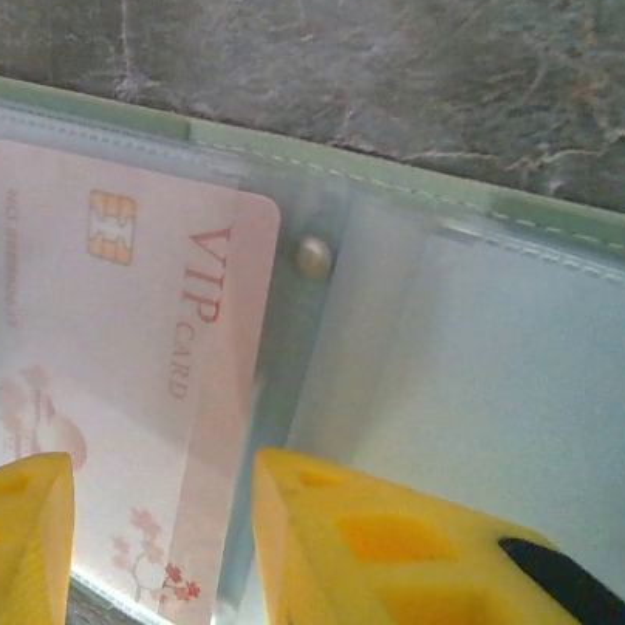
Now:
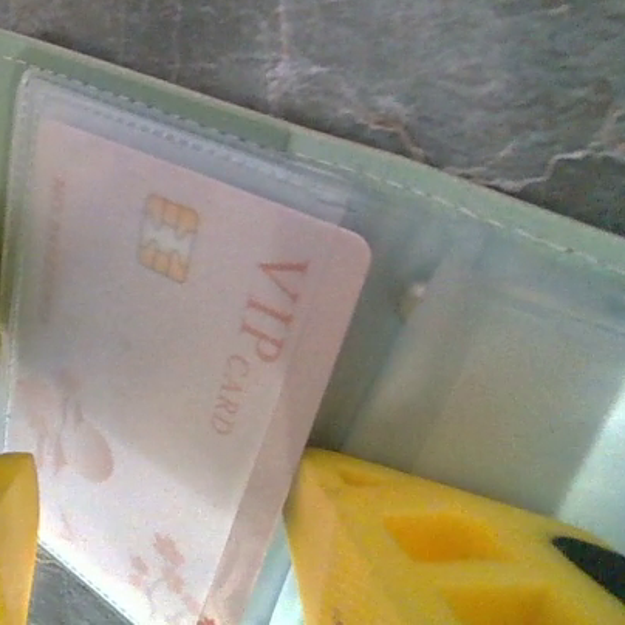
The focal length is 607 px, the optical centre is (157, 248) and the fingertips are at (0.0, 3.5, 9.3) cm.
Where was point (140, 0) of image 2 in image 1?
[20, 29]
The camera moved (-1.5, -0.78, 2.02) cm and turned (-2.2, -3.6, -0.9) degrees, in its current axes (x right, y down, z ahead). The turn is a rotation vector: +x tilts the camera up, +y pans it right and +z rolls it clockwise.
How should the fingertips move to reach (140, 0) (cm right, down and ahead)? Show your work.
Match in image 1: (20, 29)
Lens distortion: small
With the camera's turn undone = (20, 29) rotated by (2.2, 3.6, 0.9) degrees = (61, 3)
Shift in x = 61 - 140 = -79 px
Pixels from centre = 61 - 157 = -96 px
Depth = (focal length * move right - pixels from centre * move ahead) / shift = (607 * (-1.5) - (-96) * 2.02) / (-79) = (-910.5 - (-193.92)) / (-79) = -716.58 / (-79) = 9.1 cm
Right of the camera = (x - centre x) * depth / focal length = (140 - 157) * 9.1 / 607 = -0.3 cm
Down from the camera = (y - centre y) * depth / focal length = (0 - 248) * 9.1 / 607 = -3.7 cm
Offset = (right, down, depth) - fingertips = (-0.3, -3.7, 9.1) - (0.0, 3.5, 9.3) = (-0.3, -7.2, -0.2) cm
Between the fingers? no
